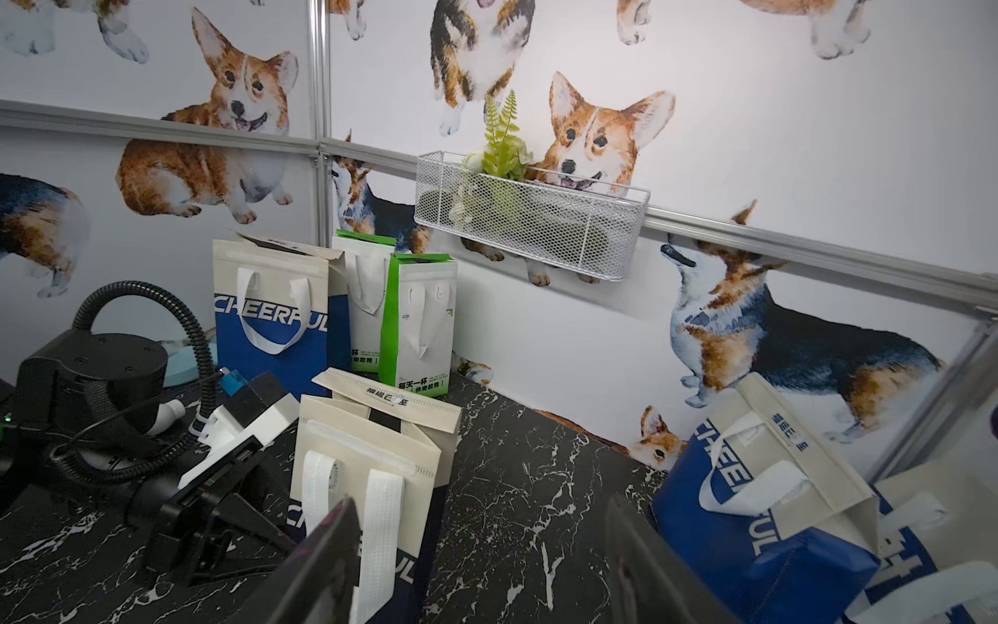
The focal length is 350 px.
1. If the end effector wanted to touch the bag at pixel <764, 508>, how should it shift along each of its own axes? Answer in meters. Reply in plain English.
The fingertips will meet the bag at pixel <764, 508> after a gripper-frame move of 0.298m right, 0.250m down and 0.188m forward.
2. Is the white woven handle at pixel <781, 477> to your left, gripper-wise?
no
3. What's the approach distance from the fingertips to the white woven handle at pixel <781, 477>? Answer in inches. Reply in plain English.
Looking down the gripper's axis, the fingertips are behind the white woven handle at pixel <781, 477> by 7.9in.
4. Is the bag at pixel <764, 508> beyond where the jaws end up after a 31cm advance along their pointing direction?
no
